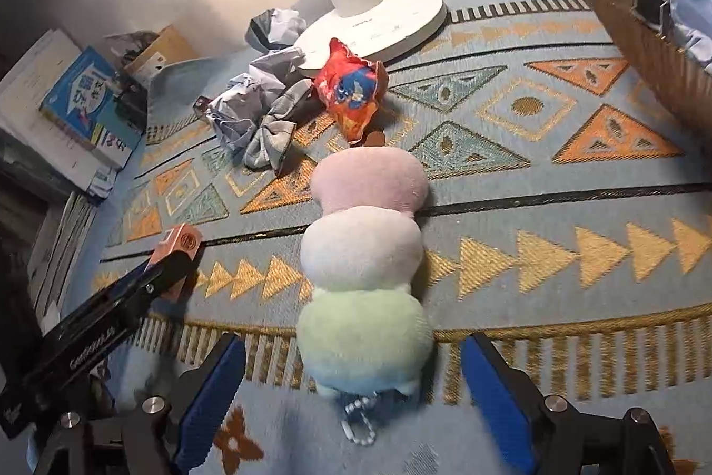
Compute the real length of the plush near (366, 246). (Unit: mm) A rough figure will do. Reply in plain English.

Roughly 50 millimetres.

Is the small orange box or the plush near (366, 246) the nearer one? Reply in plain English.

That would be the plush.

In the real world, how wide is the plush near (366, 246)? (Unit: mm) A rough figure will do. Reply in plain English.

It measures about 34 millimetres.

